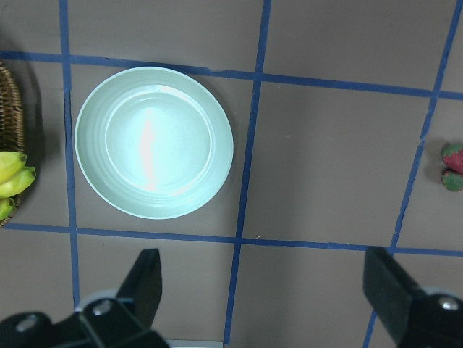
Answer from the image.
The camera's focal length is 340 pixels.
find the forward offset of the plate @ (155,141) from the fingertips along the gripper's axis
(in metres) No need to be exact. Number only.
0.29
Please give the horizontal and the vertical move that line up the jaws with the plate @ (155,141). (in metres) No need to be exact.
left 0.13, up 0.02
